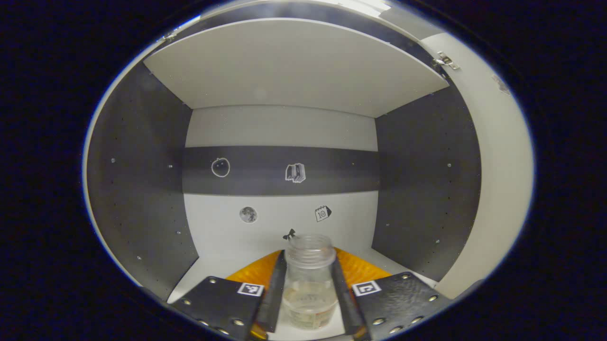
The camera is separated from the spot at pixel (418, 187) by 251 mm.
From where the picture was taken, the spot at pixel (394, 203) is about 323 mm away.
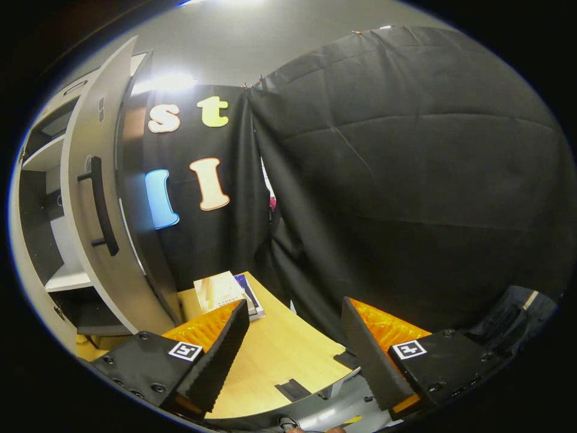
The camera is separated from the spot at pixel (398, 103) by 420 mm.
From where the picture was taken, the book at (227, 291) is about 633 mm away.
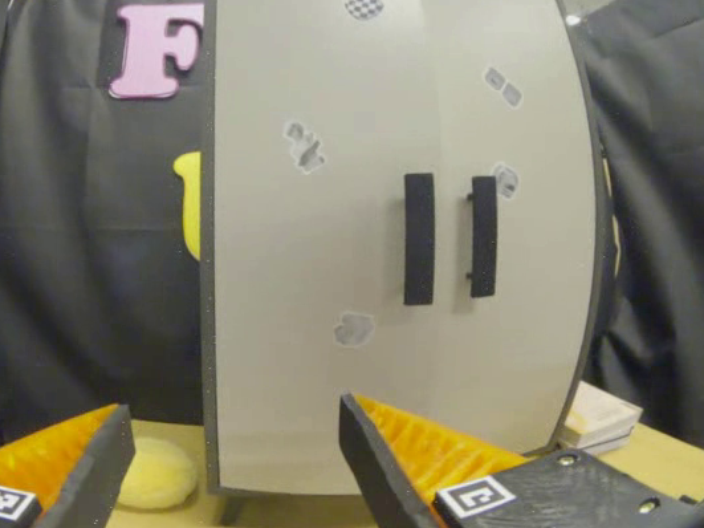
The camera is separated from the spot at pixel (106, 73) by 863 mm.
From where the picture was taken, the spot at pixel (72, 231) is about 869 mm away.
